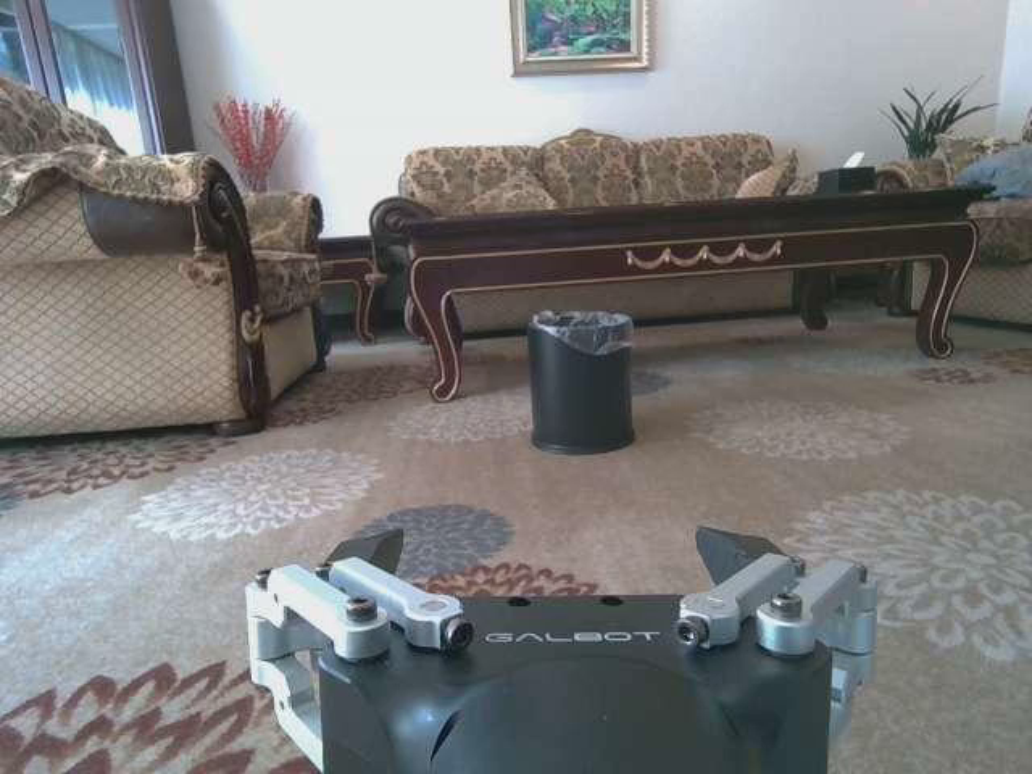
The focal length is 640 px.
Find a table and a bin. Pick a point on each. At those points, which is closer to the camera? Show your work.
Table: at (694, 242), depth ≈ 180.0 cm
Bin: at (581, 381), depth ≈ 126.7 cm
Comparison: 126.7 < 180.0
Closer to the camera: bin
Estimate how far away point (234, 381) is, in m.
1.543
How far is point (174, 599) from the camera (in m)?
0.839
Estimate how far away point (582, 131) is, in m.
3.565
